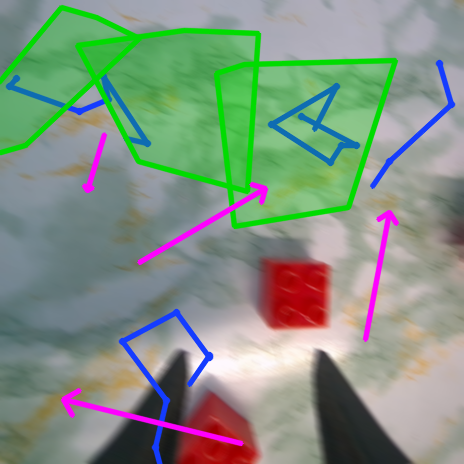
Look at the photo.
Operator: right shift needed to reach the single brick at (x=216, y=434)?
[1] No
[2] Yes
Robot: [1]
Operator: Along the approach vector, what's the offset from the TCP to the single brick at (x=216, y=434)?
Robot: 0.5 cm
